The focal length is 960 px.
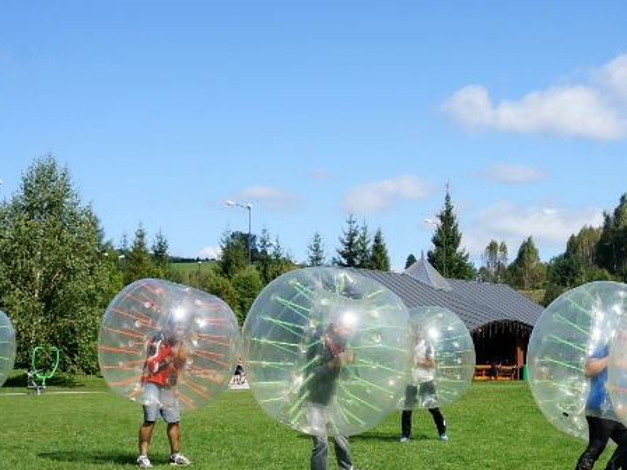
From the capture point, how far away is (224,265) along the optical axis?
268 ft

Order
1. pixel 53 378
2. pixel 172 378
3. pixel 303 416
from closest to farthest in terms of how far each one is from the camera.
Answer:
pixel 303 416
pixel 172 378
pixel 53 378

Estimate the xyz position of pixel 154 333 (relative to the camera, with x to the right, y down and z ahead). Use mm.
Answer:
(-2128, 1377, 13848)

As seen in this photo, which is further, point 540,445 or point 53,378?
point 53,378

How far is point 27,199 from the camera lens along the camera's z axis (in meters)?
51.4

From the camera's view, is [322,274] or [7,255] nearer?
[322,274]

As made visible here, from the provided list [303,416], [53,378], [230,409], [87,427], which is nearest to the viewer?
[303,416]

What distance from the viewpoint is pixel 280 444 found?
56.6ft

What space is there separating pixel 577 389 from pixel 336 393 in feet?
8.90

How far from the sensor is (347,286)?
10.7 metres

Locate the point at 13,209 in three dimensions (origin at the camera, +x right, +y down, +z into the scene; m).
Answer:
(-14.36, -1.15, 50.94)

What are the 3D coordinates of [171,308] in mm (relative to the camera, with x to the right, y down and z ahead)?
(-1904, 1033, 13856)

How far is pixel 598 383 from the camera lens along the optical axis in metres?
10.0

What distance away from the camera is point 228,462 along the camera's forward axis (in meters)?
14.7

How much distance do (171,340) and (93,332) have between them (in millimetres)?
36712

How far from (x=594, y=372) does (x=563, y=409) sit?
0.76 metres

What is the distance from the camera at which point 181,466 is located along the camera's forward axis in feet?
47.3

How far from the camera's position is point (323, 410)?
10.5m

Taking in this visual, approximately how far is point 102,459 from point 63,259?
3496 cm

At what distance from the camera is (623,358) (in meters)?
8.47

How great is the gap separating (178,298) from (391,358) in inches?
175

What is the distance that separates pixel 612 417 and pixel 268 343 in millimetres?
3786
